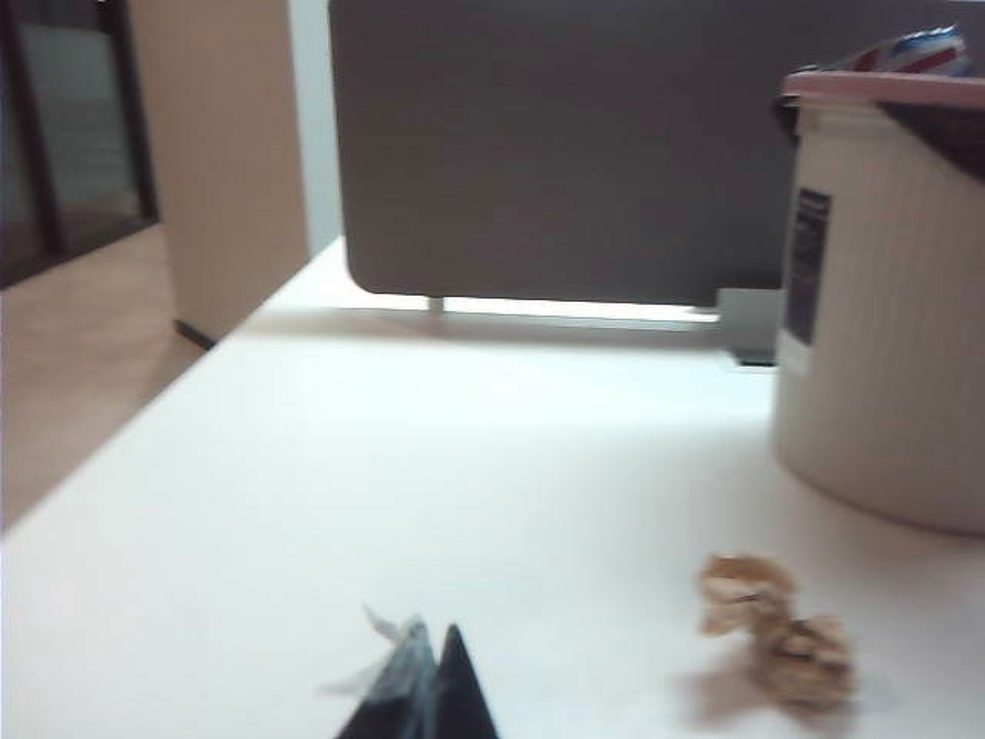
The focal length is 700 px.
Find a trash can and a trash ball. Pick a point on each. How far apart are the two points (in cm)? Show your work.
Trash can: pixel (885, 308), depth: about 40.5 cm
Trash ball: pixel (779, 630), depth: about 31.6 cm
Difference in the image plane: about 18.0 cm
Depth difference = 40.5 - 31.6 = 8.9 cm
Straight-line distance = sqrt(difference in the image plane^2 + depth difference^2) = sqrt(18.0^2 + 8.9^2) = 20.1 cm
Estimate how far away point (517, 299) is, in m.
0.792
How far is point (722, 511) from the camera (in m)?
0.450
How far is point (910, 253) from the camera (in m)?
0.387
